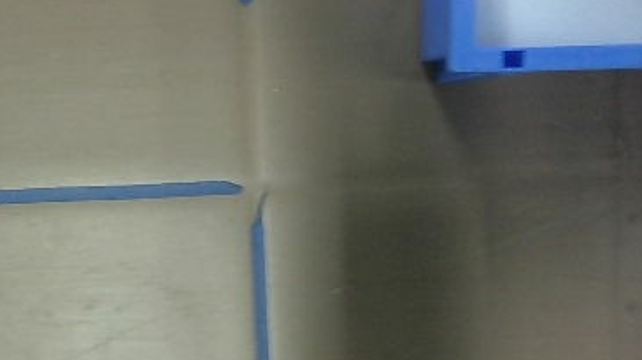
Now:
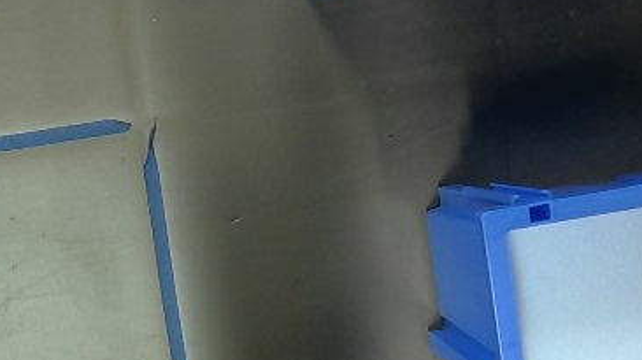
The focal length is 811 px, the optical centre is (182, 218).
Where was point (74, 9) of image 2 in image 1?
[201, 72]
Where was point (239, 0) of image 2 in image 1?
[362, 78]
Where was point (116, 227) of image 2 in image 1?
[219, 283]
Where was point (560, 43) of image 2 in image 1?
out of view
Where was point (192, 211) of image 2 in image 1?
[293, 276]
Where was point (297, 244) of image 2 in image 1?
[393, 320]
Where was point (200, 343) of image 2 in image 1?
out of view
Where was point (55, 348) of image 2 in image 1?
out of view
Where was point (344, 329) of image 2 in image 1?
out of view
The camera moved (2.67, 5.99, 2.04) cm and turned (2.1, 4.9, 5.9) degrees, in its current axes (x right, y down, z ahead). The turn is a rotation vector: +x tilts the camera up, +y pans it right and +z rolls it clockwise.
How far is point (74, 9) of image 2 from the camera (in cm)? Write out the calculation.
In image 1: (201, 72)
Lens distortion: small
Corrected for the turn = (201, 72) rotated by (-2.1, -4.9, -5.9) degrees = (118, 105)
Disparity in y = 105 - 9 = 96 px
Pixels from centre = 105 - 218 = -113 px
Depth = (focal length × move down - pixels from centre × move ahead) / disparity = (811 × 5.99 - (-113) × 2.04) / 96 = (4857.89 - (-230.52)) / 96 = 5088.41 / 96 = 53.0 cm
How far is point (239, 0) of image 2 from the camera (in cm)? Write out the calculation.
In image 1: (362, 78)
Lens distortion: small
Corrected for the turn = (362, 78) rotated by (-2.1, -4.9, -5.9) degrees = (276, 96)
Disparity in y = 96 - 0 = 96 px
Pixels from centre = 96 - 218 = -122 px
Depth = (focal length × move down - pixels from centre × move ahead) / disparity = (811 × 5.99 - (-122) × 2.04) / 96 = (4857.89 - (-248.88)) / 96 = 5106.77 / 96 = 53.2 cm
